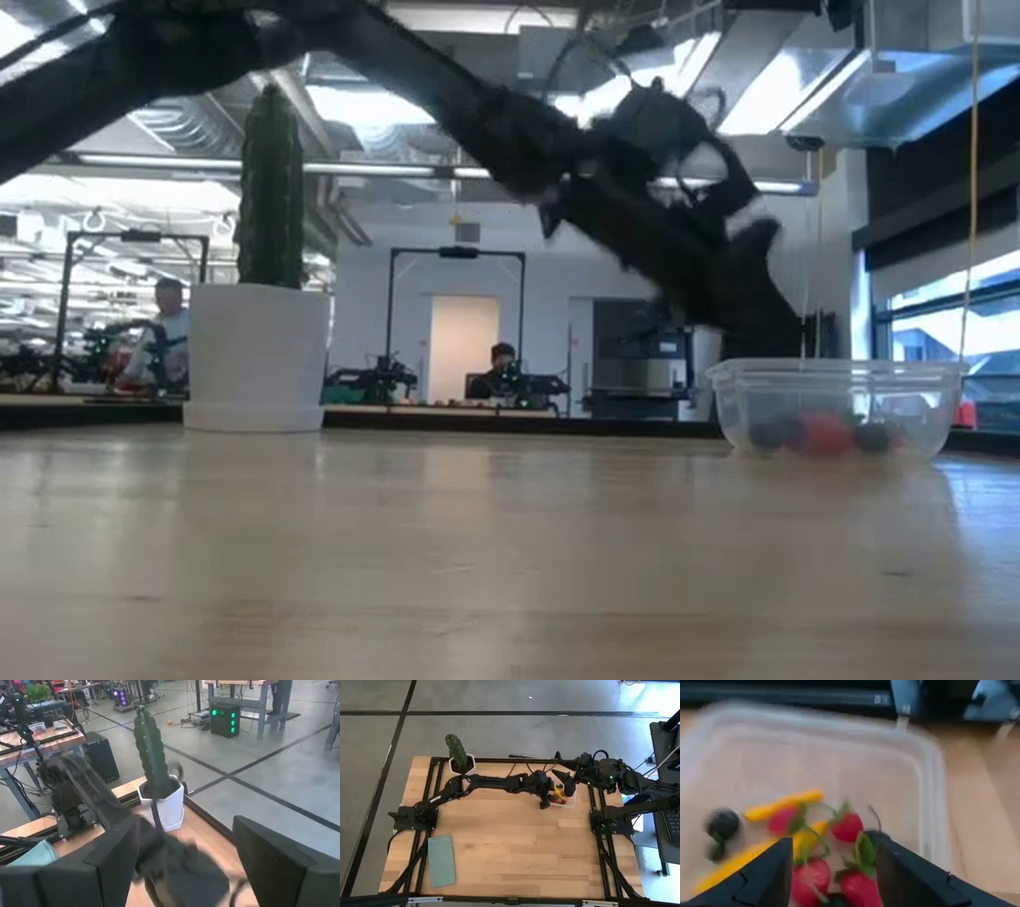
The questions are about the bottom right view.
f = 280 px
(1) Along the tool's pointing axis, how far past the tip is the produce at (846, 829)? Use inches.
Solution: 3.4 inches
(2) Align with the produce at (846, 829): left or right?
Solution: right
